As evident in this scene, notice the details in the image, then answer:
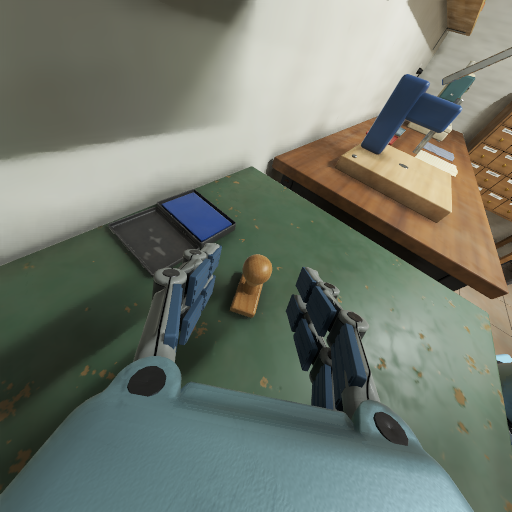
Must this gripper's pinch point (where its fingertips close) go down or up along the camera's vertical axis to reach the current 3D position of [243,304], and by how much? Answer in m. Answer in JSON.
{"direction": "down", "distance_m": 0.030}

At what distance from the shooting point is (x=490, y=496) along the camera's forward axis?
17.1 centimetres

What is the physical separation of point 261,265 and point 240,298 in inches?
2.38

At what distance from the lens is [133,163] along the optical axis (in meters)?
0.257

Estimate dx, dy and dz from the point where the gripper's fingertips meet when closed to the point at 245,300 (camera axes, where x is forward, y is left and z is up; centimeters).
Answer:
(7.3, 1.2, -2.6)

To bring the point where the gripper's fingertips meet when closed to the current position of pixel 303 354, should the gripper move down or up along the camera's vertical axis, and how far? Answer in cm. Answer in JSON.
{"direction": "down", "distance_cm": 3.5}

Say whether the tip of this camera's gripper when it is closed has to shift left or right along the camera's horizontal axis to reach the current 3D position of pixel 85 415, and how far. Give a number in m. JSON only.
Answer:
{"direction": "left", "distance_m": 0.031}

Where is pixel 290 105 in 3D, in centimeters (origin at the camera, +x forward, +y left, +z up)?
(45.4, -8.6, 37.3)

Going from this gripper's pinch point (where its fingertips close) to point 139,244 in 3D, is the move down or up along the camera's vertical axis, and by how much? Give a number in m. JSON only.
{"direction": "up", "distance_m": 0.043}

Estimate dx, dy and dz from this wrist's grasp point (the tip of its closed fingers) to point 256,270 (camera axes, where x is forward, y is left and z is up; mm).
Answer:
(34, -1, 13)

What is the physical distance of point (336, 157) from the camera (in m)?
0.617

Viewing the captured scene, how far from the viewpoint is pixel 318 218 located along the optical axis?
38.2 cm

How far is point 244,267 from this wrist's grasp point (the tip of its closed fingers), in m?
0.045

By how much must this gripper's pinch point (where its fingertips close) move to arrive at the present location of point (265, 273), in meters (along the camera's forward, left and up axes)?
(0.036, -0.010, 0.010)

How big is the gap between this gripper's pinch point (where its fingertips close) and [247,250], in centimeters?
14.8

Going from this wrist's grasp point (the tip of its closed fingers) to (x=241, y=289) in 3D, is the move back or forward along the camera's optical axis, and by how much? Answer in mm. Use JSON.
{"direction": "forward", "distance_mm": 80}

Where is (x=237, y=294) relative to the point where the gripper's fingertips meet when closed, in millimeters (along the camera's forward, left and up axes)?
(75, 22, -19)

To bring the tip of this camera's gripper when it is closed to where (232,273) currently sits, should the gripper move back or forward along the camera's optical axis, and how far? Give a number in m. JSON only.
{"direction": "forward", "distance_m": 0.111}
